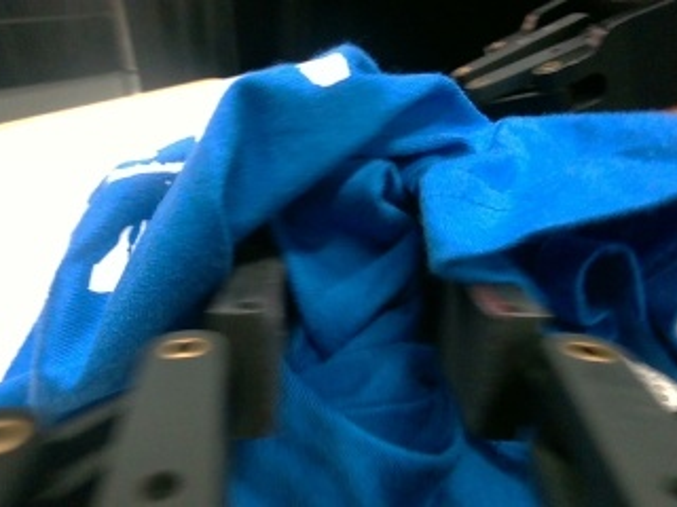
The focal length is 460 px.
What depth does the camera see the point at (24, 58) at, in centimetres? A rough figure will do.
Estimated at 138 cm.
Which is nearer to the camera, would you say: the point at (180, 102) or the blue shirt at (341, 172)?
It looks like the blue shirt at (341, 172) is nearer.
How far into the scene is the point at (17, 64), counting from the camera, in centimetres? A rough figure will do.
Estimated at 138 cm.
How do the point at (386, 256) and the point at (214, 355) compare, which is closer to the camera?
The point at (214, 355) is nearer the lens.
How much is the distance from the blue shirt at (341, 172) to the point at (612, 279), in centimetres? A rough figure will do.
Roughly 6 cm in a straight line.
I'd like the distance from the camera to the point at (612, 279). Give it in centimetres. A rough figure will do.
9 cm, roughly.
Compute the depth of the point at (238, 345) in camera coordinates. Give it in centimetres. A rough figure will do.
7 cm or so.
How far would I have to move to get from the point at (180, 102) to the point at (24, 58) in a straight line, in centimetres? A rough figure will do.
Roughly 131 cm in a straight line.
